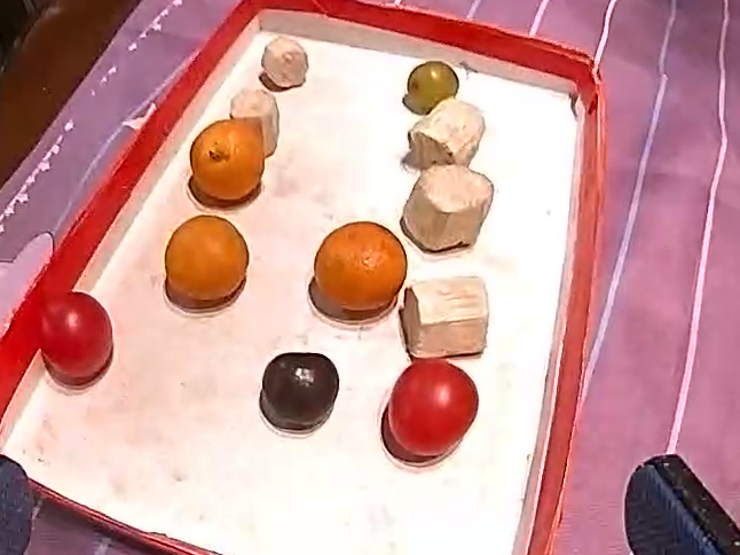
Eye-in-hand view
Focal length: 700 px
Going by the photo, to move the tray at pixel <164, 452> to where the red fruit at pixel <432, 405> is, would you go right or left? right
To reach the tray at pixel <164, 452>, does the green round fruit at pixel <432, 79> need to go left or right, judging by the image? left
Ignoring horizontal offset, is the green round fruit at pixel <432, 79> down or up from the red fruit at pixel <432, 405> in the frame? up
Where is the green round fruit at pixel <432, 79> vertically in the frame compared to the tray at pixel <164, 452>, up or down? up
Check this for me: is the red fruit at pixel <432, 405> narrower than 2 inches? yes
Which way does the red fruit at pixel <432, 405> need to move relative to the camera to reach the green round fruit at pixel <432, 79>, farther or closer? farther
